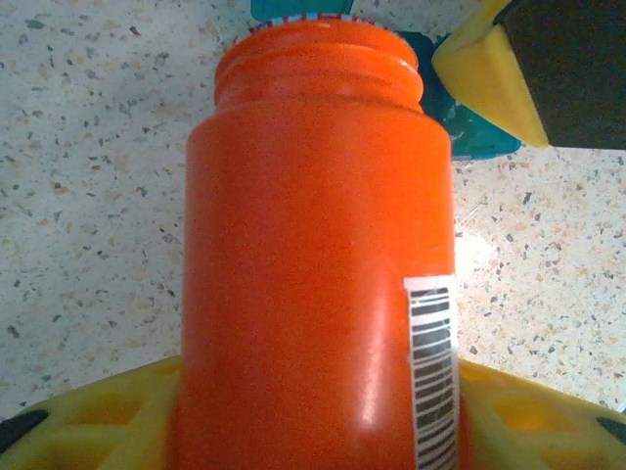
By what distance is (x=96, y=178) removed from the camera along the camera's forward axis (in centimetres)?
12.3

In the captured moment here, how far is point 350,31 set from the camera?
0.06 m

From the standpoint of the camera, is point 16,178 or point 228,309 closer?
point 228,309

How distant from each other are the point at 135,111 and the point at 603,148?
0.13 metres

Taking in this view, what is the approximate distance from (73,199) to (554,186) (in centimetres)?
17.9

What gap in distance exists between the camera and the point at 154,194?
0.415 ft

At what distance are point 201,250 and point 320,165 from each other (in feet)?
0.08

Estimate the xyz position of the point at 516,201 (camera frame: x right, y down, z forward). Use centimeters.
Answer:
(8.2, -1.3, 15.2)

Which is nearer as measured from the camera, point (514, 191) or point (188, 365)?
point (188, 365)

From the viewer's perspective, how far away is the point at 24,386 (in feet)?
0.39

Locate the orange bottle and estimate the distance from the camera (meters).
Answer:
[318,255], 0.054 meters

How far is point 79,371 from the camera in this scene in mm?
123

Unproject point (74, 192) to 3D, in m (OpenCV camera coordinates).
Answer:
(-0.077, -0.014, 0.122)

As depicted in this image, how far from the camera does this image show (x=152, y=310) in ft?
0.42

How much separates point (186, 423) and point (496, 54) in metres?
0.10

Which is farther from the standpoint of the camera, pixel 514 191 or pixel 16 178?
pixel 514 191

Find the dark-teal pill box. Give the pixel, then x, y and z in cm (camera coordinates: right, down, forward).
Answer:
[474,132], at (5.3, -3.3, 12.4)

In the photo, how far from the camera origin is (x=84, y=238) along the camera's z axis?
0.12 m

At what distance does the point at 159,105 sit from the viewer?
0.13 metres
